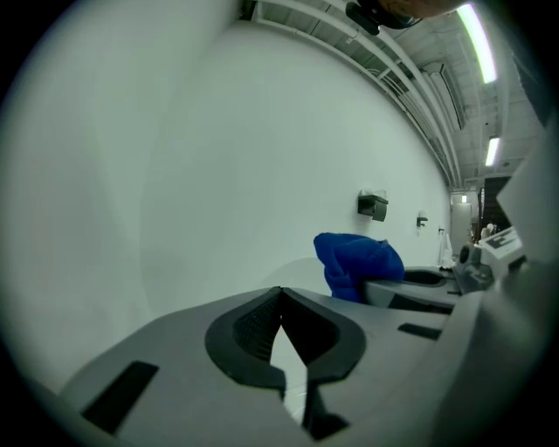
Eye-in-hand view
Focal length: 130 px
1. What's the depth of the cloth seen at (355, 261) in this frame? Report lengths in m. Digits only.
0.116
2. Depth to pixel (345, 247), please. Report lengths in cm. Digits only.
12.4
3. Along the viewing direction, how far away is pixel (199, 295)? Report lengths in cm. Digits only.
44.8
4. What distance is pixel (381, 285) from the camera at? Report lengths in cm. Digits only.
9.7
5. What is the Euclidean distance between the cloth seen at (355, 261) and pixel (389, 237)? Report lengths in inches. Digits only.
41.8
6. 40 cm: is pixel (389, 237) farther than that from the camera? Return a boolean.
True
